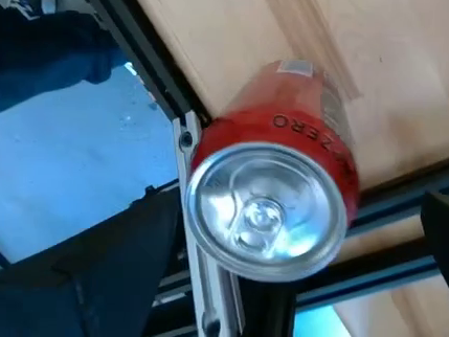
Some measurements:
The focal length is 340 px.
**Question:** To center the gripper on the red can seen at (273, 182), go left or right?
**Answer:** Left, I think.

